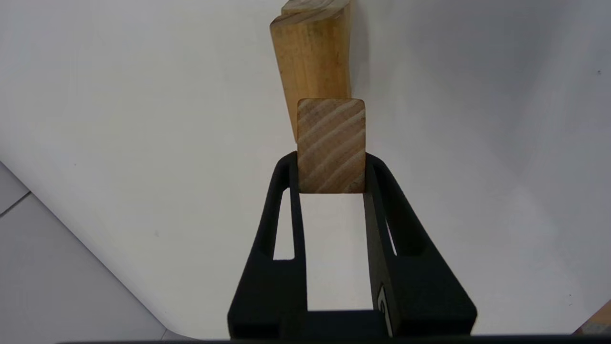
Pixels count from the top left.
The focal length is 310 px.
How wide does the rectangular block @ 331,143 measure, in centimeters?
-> 2.4 centimeters
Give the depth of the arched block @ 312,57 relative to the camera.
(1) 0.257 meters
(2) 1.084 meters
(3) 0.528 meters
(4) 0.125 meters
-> (4)
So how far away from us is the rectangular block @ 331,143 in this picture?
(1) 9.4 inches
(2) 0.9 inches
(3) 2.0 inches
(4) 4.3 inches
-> (4)
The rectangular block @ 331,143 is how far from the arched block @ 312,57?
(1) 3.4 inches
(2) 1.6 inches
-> (2)
